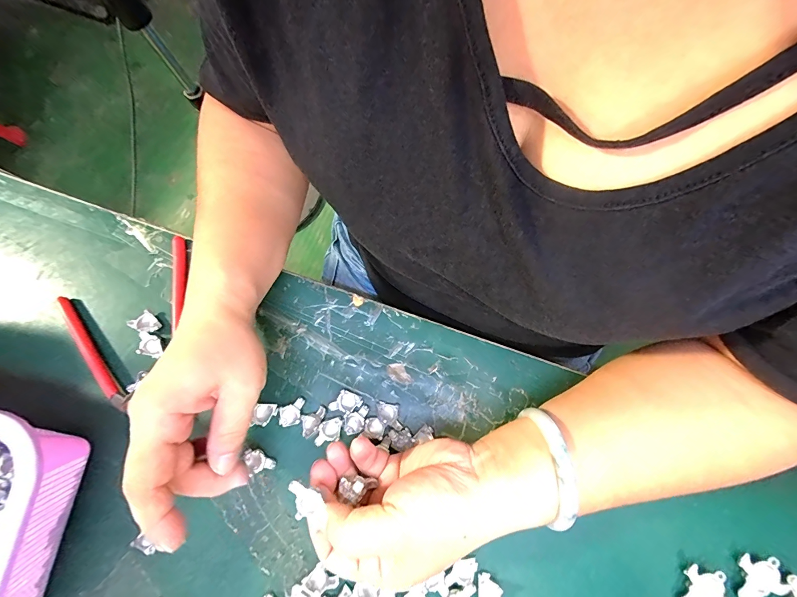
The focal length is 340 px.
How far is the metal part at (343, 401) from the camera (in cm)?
26.1
